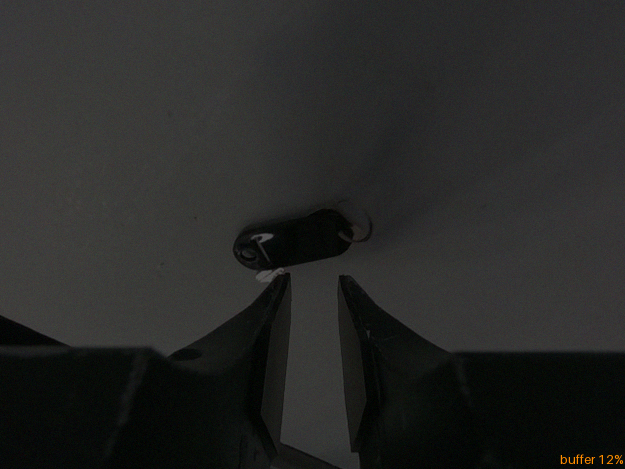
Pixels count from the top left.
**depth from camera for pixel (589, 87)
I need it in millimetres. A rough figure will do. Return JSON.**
{"result_mm": 113}

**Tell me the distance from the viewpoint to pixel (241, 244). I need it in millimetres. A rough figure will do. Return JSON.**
{"result_mm": 152}

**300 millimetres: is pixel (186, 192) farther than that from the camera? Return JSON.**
{"result": false}

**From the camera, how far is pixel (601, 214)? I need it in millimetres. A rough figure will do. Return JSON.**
{"result_mm": 142}

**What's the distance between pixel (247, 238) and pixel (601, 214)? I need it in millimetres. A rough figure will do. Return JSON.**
{"result_mm": 135}

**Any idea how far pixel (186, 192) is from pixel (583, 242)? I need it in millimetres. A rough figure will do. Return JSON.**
{"result_mm": 157}

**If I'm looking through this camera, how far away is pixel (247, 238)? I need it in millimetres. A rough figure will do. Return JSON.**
{"result_mm": 150}

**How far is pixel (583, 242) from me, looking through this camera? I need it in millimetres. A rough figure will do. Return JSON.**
{"result_mm": 151}

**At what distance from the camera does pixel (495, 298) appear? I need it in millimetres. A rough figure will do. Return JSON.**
{"result_mm": 173}

